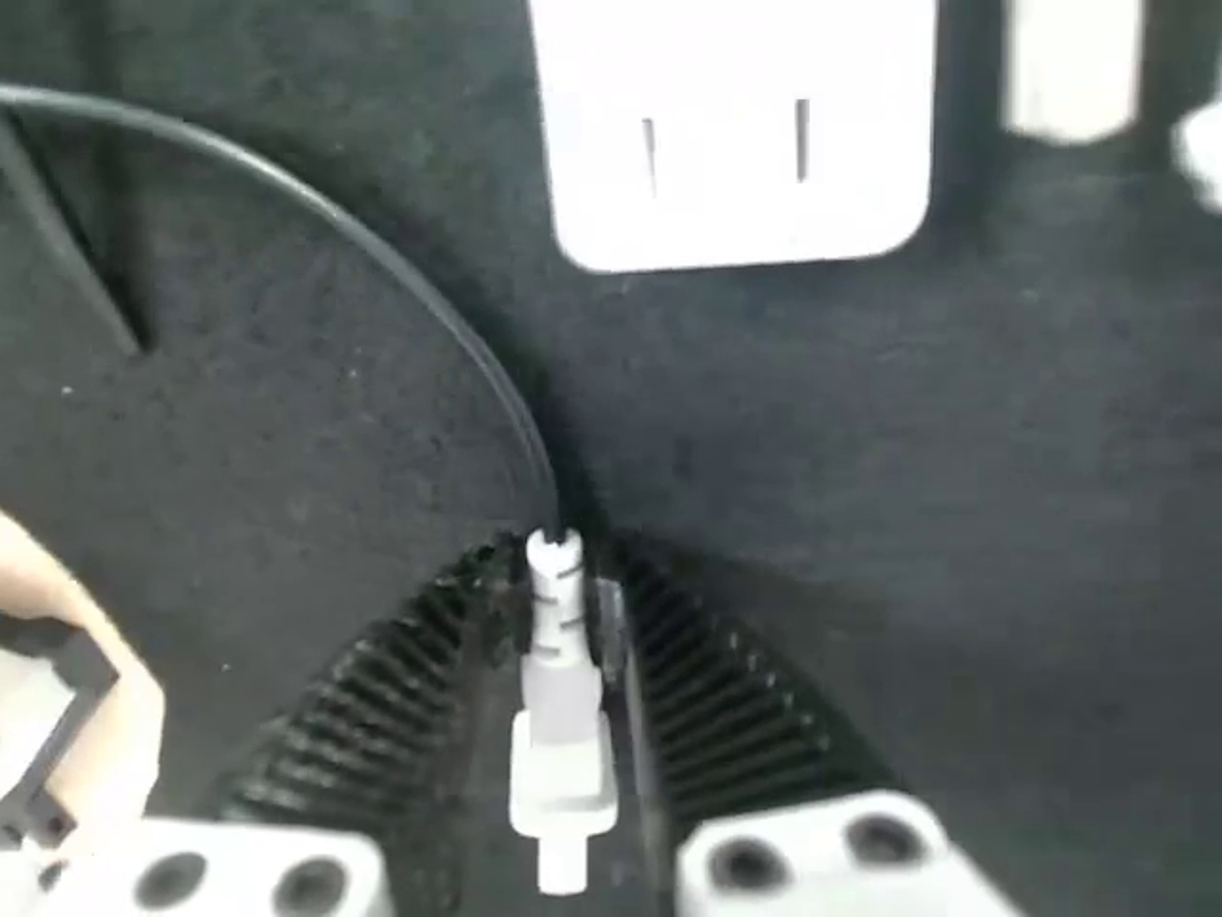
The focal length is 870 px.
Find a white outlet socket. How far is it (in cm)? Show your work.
Location: (741, 132)
Edge pixels: (545, 137), (930, 137)
Size in pixels = 930 - 545 = 385 px
Real size ≈ 4.1 cm
Depth = focal length · real size / size in pixels = 870 · 4.1 / 385 = 9.3 cm
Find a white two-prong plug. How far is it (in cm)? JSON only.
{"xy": [562, 698], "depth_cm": 13.0}
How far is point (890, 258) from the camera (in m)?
0.101
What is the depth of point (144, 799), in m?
0.183
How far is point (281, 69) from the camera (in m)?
0.104
